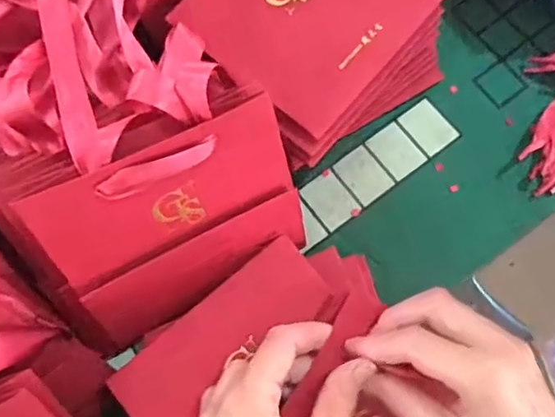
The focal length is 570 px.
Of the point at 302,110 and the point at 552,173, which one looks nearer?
the point at 302,110

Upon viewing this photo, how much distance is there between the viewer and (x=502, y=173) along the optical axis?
1.316 ft

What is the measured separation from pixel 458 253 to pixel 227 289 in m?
0.17

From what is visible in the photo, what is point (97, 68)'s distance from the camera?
34.3 cm

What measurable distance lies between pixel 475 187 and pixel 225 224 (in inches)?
7.25

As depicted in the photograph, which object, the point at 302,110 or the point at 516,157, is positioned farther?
the point at 516,157

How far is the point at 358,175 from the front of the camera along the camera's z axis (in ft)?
1.36

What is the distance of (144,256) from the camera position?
0.33 m

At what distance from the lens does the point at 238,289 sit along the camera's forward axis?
365mm

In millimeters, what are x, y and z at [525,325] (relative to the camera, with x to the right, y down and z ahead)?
(171, 80, 385)

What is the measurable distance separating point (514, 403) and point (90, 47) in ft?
1.00

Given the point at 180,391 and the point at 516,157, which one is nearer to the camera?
the point at 180,391

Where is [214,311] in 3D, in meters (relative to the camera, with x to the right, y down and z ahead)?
(-0.039, 0.064, 0.363)

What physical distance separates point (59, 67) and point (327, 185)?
205 millimetres

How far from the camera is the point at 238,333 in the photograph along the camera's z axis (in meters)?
0.36

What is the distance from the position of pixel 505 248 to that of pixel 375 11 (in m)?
0.19

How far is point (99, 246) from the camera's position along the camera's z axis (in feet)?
1.03

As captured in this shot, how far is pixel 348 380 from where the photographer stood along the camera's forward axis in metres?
0.31

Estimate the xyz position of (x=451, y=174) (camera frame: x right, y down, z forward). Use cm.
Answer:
(12.8, -2.5, 40.6)

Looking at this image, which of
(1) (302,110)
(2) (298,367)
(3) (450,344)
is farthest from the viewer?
(1) (302,110)

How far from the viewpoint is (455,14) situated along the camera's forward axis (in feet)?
1.44

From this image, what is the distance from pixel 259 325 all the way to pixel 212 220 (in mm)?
76

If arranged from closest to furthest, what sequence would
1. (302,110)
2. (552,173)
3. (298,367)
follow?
(298,367) → (302,110) → (552,173)
